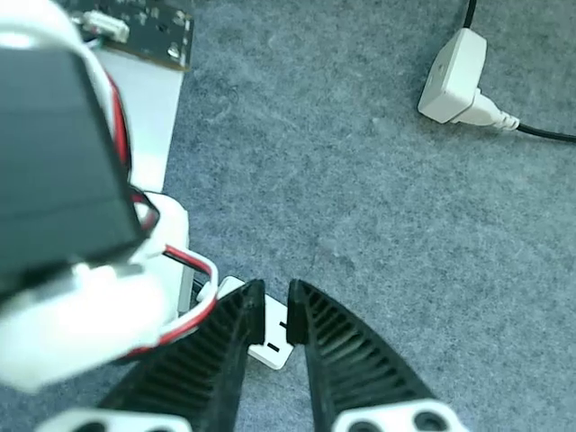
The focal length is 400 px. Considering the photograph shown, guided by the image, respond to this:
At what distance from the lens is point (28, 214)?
0.217 feet

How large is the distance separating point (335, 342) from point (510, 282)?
0.187 metres

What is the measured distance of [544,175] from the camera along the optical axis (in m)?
0.259

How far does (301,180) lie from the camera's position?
0.234 metres

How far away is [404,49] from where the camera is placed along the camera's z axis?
258 mm

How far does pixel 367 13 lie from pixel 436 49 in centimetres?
5.0

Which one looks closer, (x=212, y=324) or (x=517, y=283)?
(x=212, y=324)

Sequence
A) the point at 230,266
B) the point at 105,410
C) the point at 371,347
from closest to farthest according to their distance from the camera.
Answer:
the point at 105,410, the point at 371,347, the point at 230,266

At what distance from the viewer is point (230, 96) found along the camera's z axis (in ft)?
0.772

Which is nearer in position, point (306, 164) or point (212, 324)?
point (212, 324)

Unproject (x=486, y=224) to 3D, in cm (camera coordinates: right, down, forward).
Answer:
(11.5, 0.5, 24.8)

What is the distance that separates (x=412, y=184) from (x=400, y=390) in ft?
0.578

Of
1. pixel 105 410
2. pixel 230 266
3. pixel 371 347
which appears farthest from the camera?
pixel 230 266

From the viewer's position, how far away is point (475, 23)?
26.9cm

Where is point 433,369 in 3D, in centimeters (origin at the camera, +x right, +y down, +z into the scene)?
(7.6, 8.6, 22.9)

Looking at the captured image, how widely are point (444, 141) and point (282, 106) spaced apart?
10.2cm

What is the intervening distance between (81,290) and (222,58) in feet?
0.650

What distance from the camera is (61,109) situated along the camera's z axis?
71mm

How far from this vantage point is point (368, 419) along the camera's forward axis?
0.074 metres

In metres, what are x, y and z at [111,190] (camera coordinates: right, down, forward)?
(-0.034, -0.005, 0.075)

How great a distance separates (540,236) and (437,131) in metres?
0.090

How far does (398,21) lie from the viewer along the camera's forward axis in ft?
0.854

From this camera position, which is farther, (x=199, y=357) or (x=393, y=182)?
(x=393, y=182)
